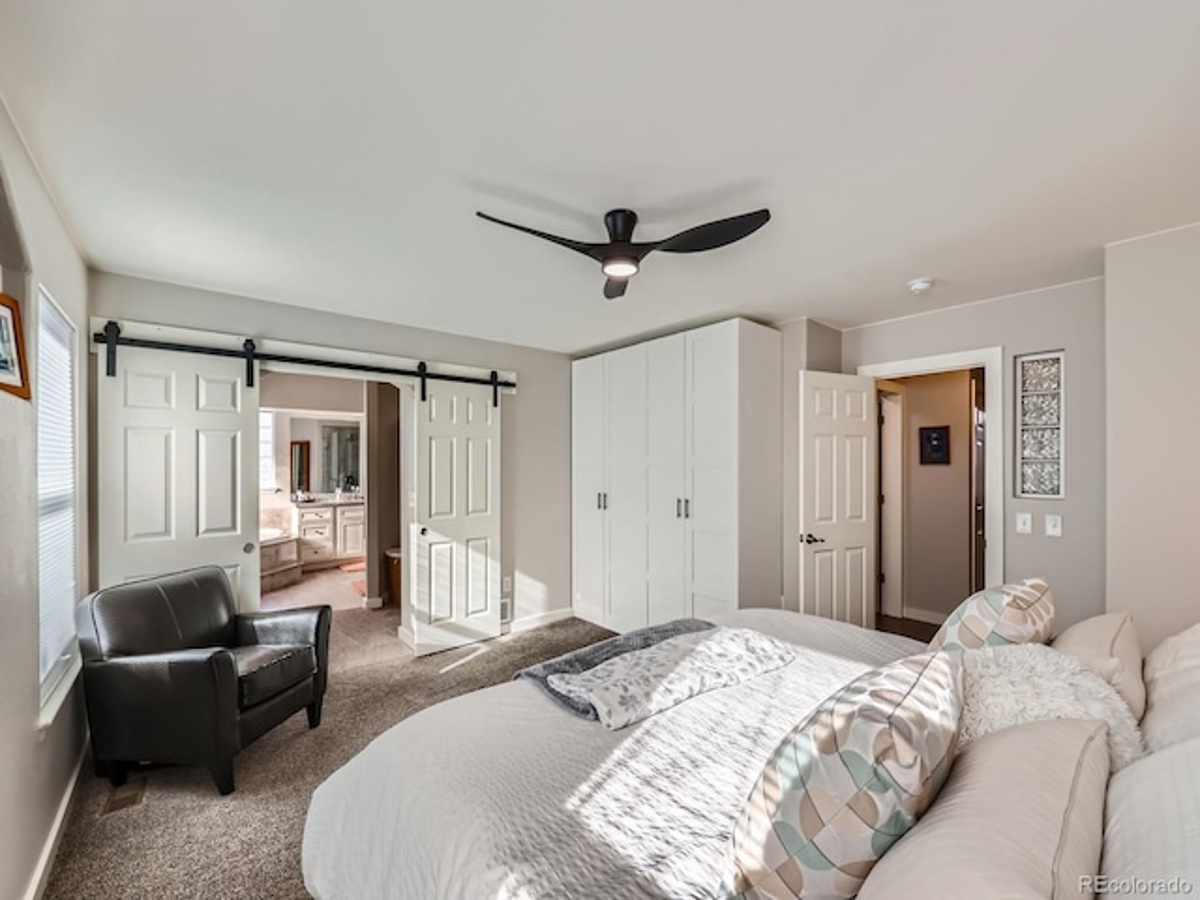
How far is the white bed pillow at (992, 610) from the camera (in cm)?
173.7
